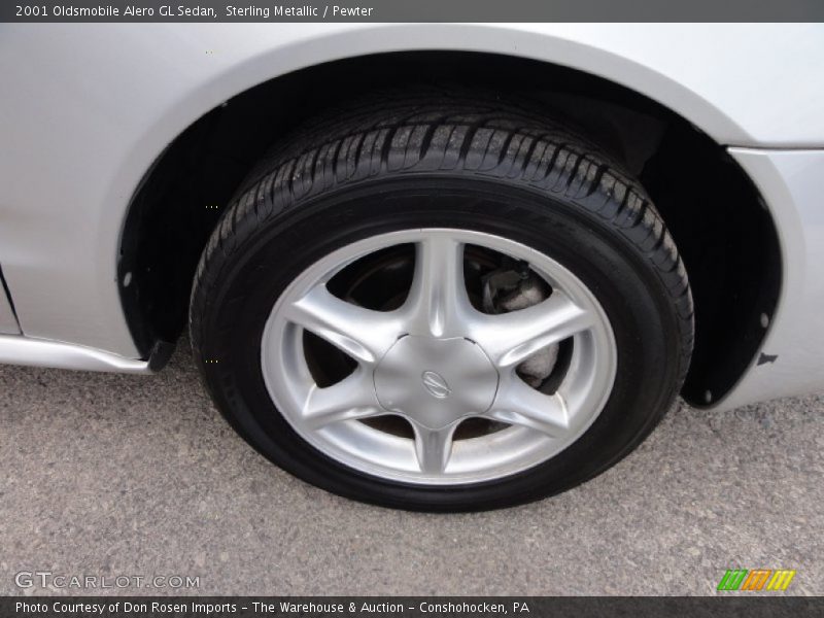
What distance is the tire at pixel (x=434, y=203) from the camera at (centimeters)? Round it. 134 centimeters.
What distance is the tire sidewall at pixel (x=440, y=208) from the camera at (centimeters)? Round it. 135 centimeters.
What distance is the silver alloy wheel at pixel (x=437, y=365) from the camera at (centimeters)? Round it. 149 centimeters.
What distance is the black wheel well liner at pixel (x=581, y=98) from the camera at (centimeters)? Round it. 147 centimeters.
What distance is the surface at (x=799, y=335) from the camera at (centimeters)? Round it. 144 centimeters.
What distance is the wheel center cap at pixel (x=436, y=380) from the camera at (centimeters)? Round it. 151 centimeters.
